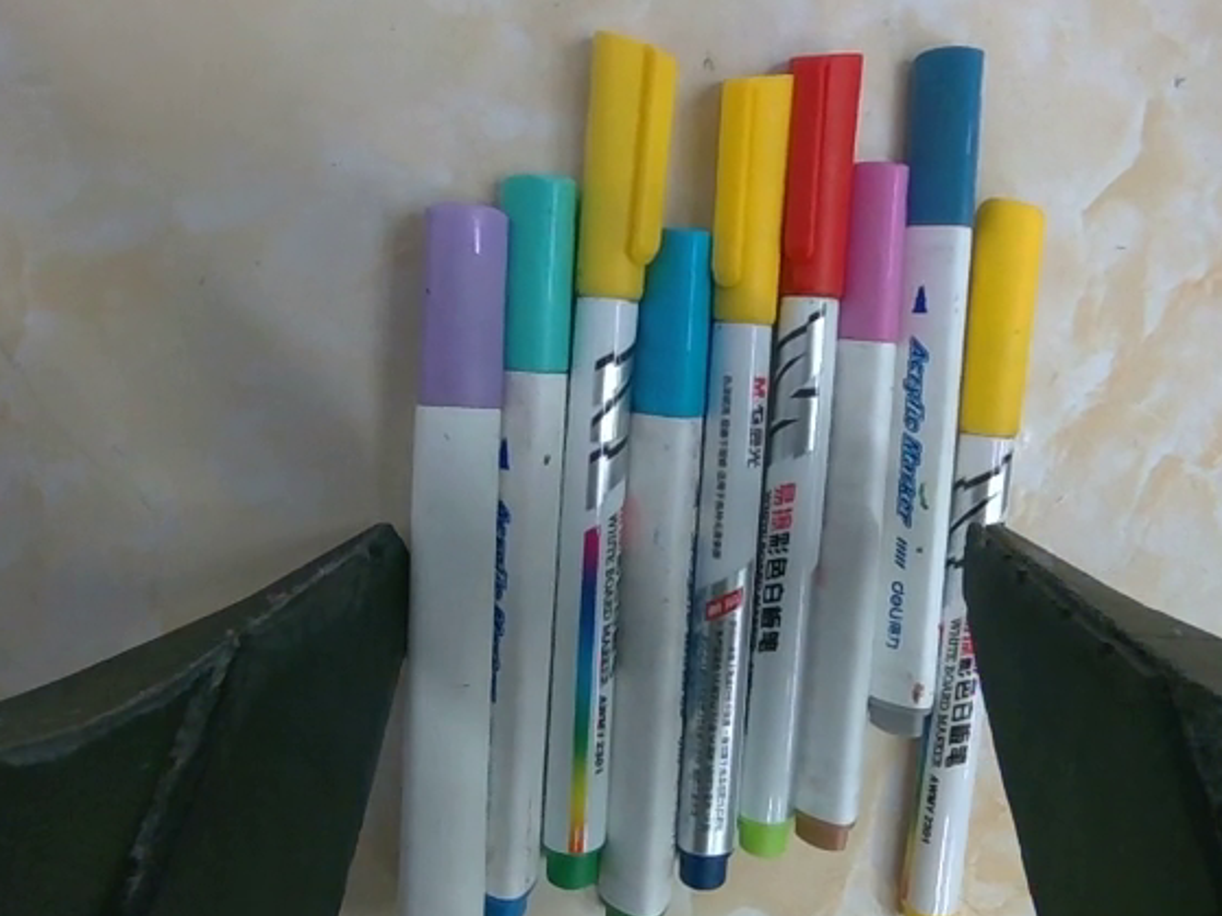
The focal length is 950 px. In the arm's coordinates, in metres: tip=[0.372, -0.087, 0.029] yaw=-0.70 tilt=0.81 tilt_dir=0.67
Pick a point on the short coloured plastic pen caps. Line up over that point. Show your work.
Short coloured plastic pen caps: at (753, 191)
Where the gripper would land: (677, 541)
Offset right in the image ~ 0.011 m
Offset up in the image ~ 0.058 m
Image right, in the arm's axes = (cos(yaw), sin(yaw)) = (cos(-0.70), sin(-0.70)) = (0.765, -0.644)
Image up, in the arm's axes = (-sin(yaw), cos(yaw)) = (0.644, 0.765)
Move = offset right * image right + offset up * image up = 0.011 * (0.765, -0.644) + 0.058 * (0.644, 0.765) = (0.046, 0.037) m
New position = tip + move = (0.372, -0.087) + (0.046, 0.037) = (0.418, -0.050) m
Length of the move = sqrt(0.046**2 + 0.037**2) = 0.059 m
Already lined up (within 0.02 m)? 0.059 >= 0.02, so no
